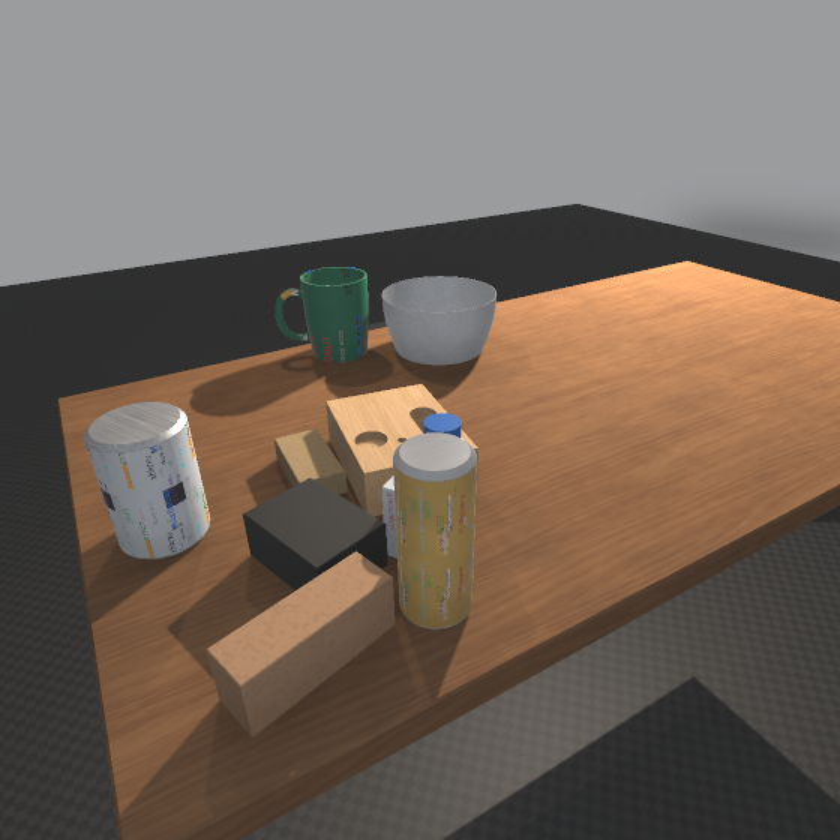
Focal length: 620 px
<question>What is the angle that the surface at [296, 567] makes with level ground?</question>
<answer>90°.</answer>
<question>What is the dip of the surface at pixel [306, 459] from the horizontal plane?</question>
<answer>0°.</answer>
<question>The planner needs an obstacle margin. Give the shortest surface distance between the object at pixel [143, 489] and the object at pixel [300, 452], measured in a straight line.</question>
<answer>8 cm.</answer>
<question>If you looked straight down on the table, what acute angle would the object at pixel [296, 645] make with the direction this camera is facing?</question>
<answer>44°.</answer>
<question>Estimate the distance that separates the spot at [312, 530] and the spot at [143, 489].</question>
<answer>13 cm.</answer>
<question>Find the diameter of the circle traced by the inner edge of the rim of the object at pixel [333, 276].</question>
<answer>8 cm.</answer>
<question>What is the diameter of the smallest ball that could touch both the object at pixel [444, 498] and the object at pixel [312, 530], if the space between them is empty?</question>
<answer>3 cm.</answer>
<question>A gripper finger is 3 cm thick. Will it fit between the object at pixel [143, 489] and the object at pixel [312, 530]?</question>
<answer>Yes.</answer>
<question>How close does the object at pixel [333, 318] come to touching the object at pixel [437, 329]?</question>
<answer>2 cm.</answer>
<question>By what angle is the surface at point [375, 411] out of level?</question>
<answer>0°.</answer>
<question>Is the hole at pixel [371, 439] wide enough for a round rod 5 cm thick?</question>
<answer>No.</answer>
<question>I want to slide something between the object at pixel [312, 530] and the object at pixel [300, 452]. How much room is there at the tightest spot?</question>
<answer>2 cm.</answer>
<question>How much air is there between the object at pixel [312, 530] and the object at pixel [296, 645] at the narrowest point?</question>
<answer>1 cm.</answer>
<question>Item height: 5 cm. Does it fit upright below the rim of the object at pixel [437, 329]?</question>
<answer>Yes.</answer>
